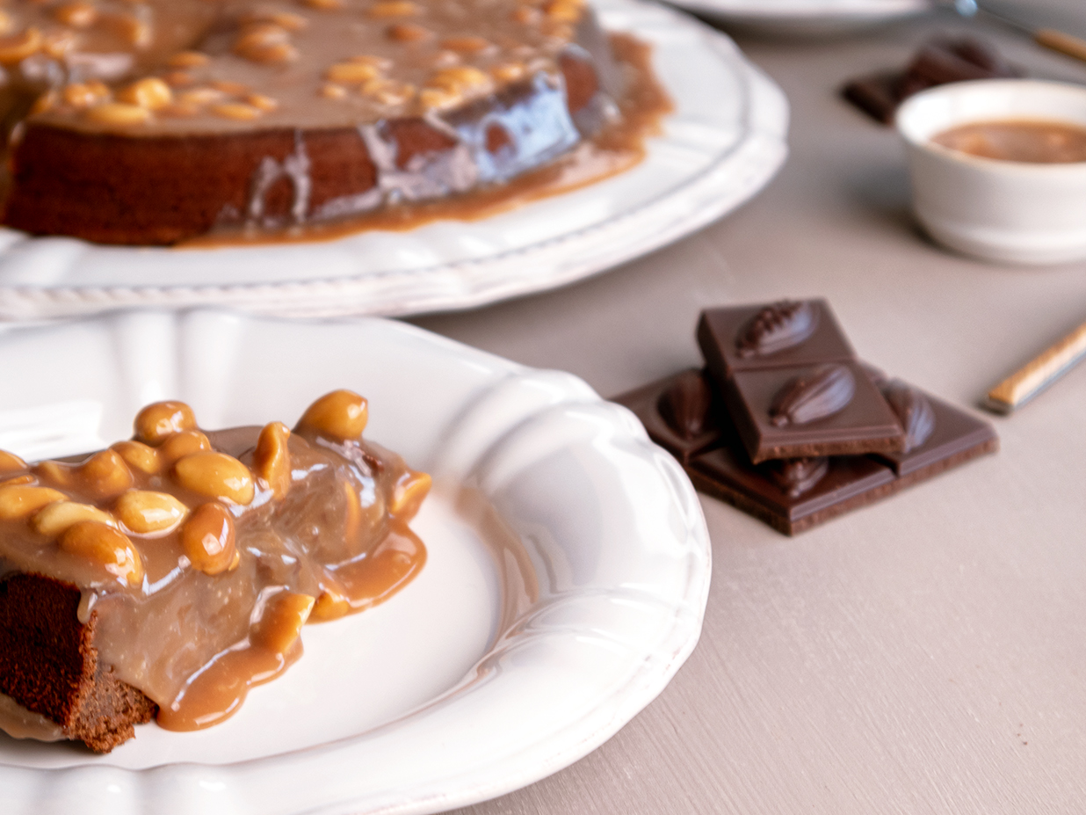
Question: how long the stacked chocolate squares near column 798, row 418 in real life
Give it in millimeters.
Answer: 88 millimeters.

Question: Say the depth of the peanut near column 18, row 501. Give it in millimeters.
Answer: 358 millimeters.

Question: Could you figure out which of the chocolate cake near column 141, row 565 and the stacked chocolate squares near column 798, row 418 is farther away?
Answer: The stacked chocolate squares.

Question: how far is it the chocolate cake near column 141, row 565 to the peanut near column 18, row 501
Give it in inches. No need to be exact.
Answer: 1 inch.

